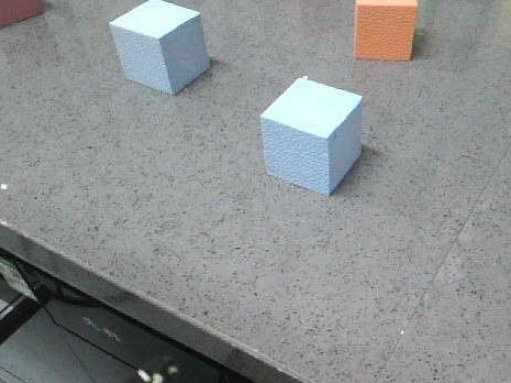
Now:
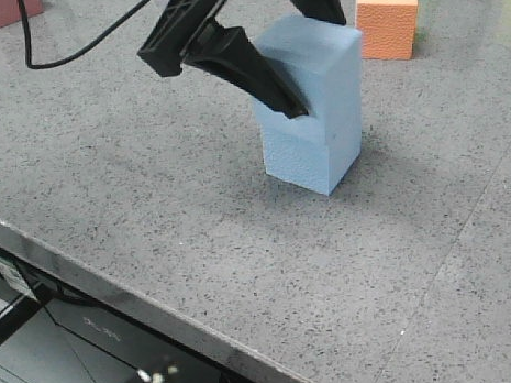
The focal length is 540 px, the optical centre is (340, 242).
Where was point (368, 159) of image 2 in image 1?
[368, 159]
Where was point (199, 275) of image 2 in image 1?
[199, 275]
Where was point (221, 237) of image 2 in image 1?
[221, 237]
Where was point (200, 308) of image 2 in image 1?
[201, 308]
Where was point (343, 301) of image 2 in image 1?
[343, 301]
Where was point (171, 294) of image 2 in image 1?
[172, 294]
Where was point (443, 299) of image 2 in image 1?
[443, 299]
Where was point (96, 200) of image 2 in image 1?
[96, 201]
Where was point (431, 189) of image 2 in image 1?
[431, 190]
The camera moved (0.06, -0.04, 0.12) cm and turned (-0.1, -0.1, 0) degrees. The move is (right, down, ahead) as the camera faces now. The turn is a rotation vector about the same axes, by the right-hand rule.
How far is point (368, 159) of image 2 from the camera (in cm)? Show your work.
Same point in image 1: (368, 159)
Lens distortion: small
Without the rotation = (368, 159) rotated by (0.1, 0.1, 0) degrees = (369, 158)
Shift in x = 369 - 368 = 1 px, too small to triangulate
Depth by eye ≈ 47.1 cm
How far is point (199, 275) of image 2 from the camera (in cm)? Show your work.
Same point in image 1: (199, 275)
Lens distortion: small
Without the rotation = (199, 275) rotated by (0.1, 0.1, 0) degrees = (200, 274)
Shift in x = 200 - 199 = 1 px, too small to triangulate
Depth by eye ≈ 38.3 cm
